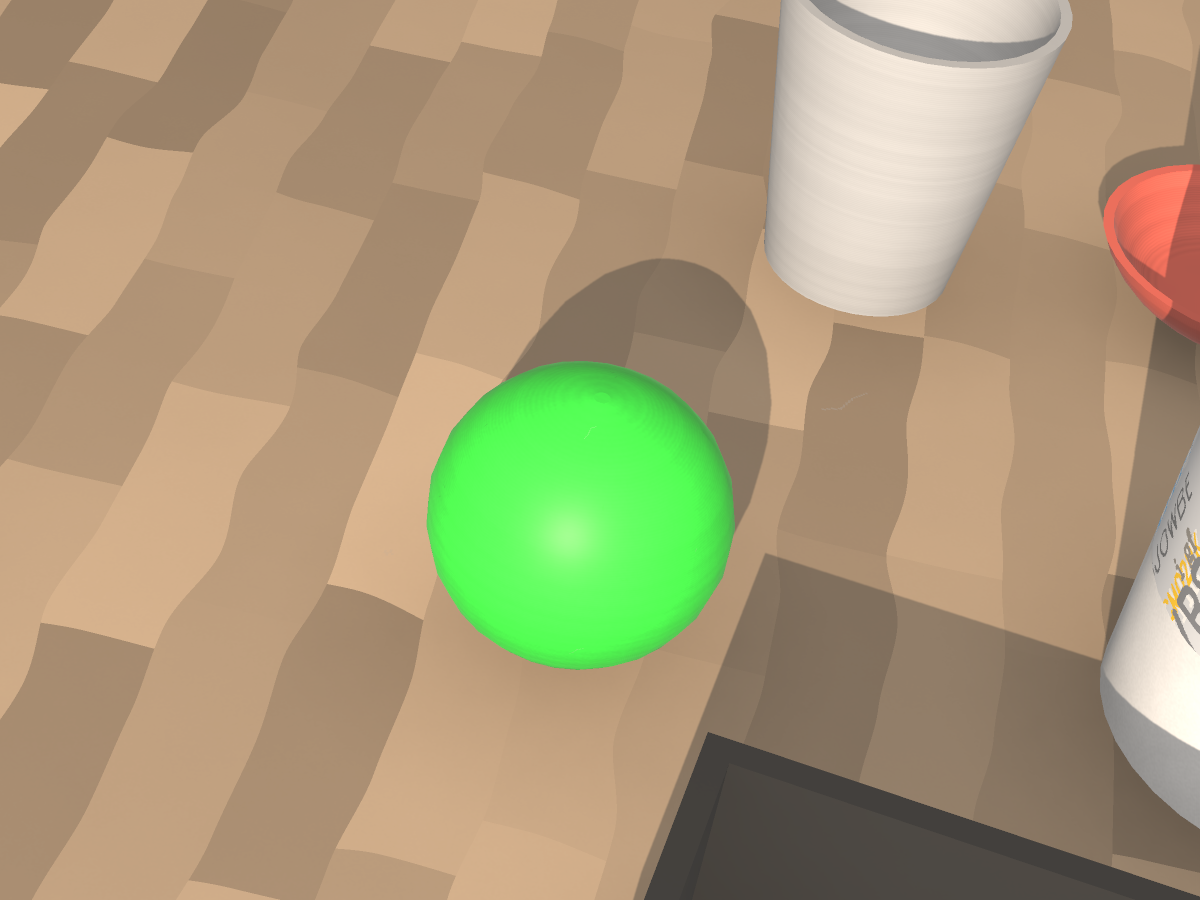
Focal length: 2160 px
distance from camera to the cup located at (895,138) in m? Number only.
0.548
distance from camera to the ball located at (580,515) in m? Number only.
0.436
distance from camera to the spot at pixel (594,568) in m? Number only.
0.438
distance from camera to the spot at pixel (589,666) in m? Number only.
0.460
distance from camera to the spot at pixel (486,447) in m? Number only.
0.446
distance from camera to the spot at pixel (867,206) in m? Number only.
0.566
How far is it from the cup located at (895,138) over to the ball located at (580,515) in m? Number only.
0.165
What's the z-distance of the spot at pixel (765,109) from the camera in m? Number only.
0.667
